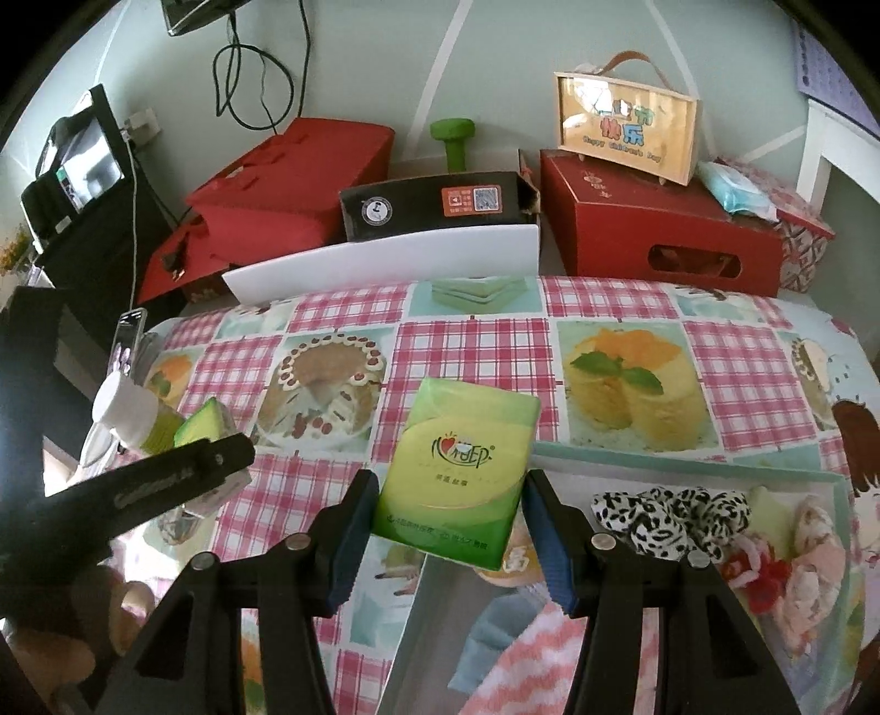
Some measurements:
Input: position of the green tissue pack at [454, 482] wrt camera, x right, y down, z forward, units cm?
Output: [0.3, 3.1, 10.6]
